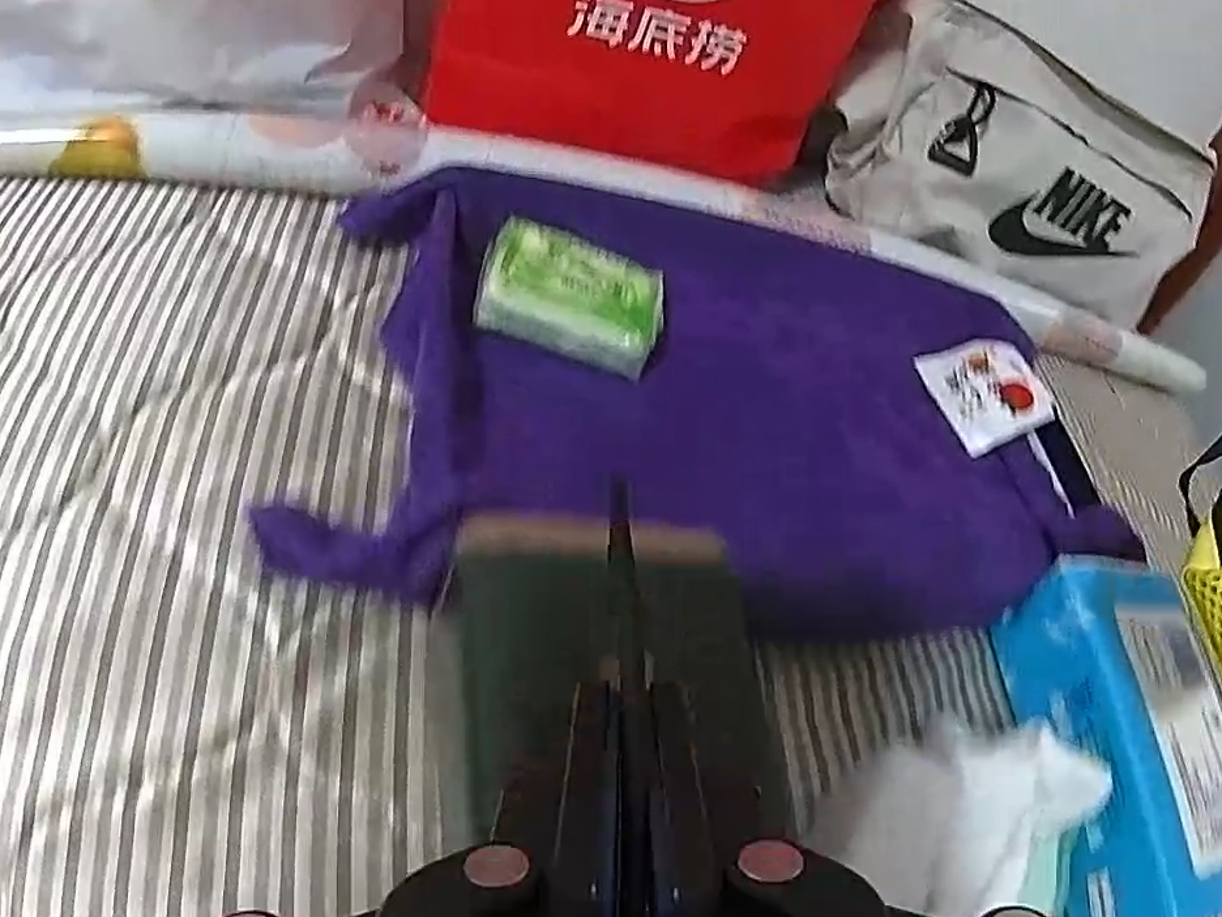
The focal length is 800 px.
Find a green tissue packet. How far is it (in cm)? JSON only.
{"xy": [569, 294], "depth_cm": 31.9}
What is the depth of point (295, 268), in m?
0.32
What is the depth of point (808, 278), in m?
0.40
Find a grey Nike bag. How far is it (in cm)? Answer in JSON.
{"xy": [1016, 170], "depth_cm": 44.0}
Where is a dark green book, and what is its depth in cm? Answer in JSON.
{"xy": [582, 627], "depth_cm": 19.5}
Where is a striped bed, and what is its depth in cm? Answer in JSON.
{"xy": [8, 536], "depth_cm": 21.2}
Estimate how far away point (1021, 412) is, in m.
0.40
